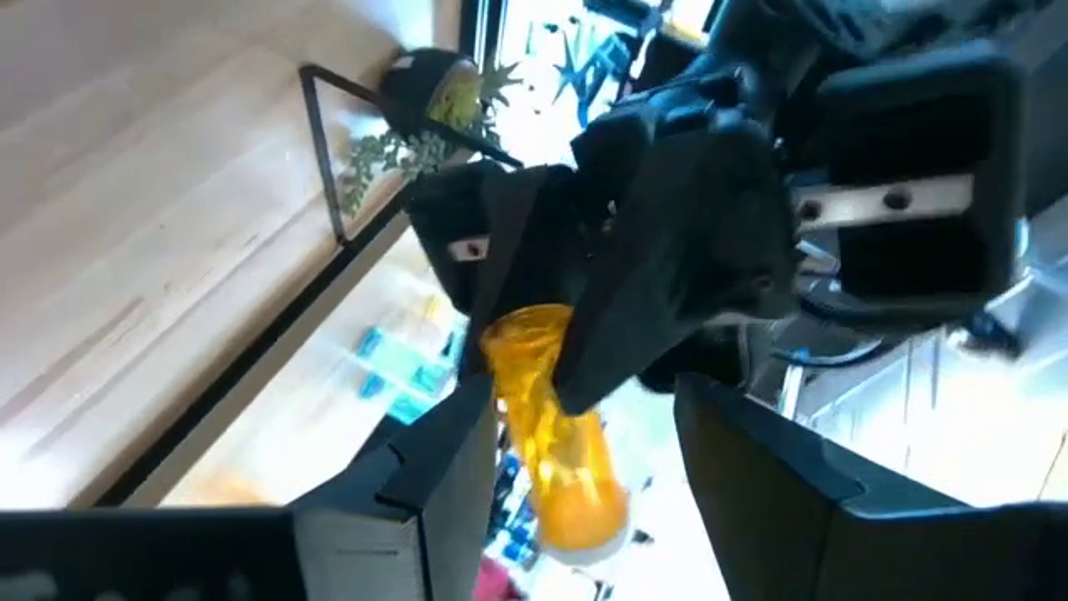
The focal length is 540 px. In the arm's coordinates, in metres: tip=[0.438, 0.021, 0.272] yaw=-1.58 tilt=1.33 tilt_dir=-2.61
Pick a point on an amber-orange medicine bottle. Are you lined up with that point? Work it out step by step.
Amber-orange medicine bottle: at (561, 444)
Where the gripper would land if it went straight down: left of the picture
Gap right in the picture ≈ -0.013 m, after correcting for the viewing angle (in raw pixels, the point is right of the landing spot)
Gap up in the picture ≈ -0.026 m
Picture right, in the arm's axes = (cos(yaw), sin(yaw)) = (cos(-1.58), sin(-1.58)) = (-0.009, -1.000)
Picture up, in the arm's axes = (-sin(yaw), cos(yaw)) = (1.000, -0.009)
Move = gap right * picture right + gap up * picture up = -0.013 * (-0.009, -1.000) + (-0.026) * (1.000, -0.009) = (-0.026, 0.013) m
Goal = tip + move = (0.438, 0.021) + (-0.026, 0.013) = (0.412, 0.034) m
Distance to move = sqrt((-0.026)^2 + 0.013^2) = 0.029 m
Lined up (within 0.02 m)? 0.029 >= 0.02, so no
